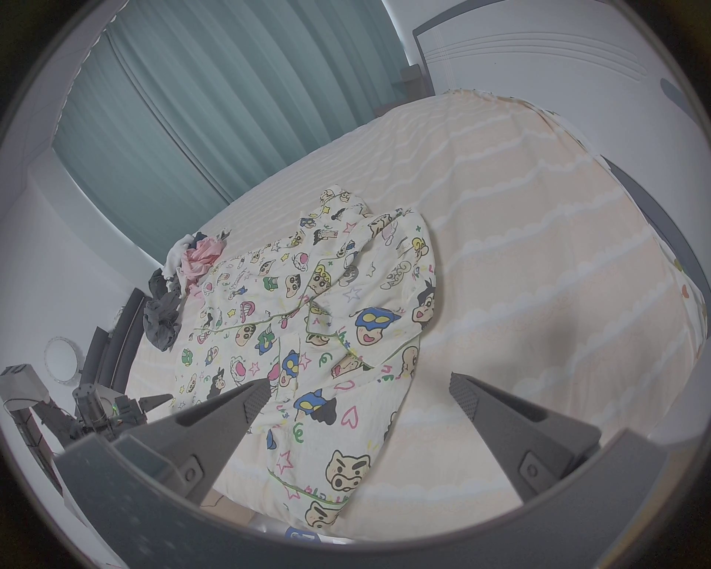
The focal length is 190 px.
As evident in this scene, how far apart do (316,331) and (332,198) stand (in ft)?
1.076

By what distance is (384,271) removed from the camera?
25.0cm

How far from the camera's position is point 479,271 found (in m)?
0.186

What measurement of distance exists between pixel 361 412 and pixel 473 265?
19.5 centimetres

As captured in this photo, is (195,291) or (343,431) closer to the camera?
(343,431)

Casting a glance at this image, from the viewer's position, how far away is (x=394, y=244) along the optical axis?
26.2 centimetres

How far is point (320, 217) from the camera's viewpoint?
0.433 m

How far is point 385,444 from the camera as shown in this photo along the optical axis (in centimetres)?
14.8

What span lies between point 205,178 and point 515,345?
2019mm

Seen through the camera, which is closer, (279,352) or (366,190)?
(279,352)

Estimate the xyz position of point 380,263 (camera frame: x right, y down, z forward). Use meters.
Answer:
(0.034, -0.028, 0.256)

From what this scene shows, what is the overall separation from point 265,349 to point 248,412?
9.47 inches

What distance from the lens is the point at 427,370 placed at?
170 millimetres

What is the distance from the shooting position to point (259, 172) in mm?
1306

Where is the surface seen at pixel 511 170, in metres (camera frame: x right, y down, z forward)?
(0.229, -0.166, 0.204)

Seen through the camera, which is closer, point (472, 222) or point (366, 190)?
point (472, 222)

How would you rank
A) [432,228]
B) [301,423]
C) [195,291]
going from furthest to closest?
1. [195,291]
2. [432,228]
3. [301,423]

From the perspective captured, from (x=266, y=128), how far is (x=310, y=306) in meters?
1.495

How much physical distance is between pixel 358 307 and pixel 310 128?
147.0cm

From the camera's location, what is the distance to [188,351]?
15.05 inches

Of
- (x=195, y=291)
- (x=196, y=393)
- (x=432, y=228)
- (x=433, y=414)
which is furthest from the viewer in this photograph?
(x=195, y=291)

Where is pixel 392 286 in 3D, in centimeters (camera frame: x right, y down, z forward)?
(4.6, 0.2, 23.6)

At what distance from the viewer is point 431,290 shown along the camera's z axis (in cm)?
19.6
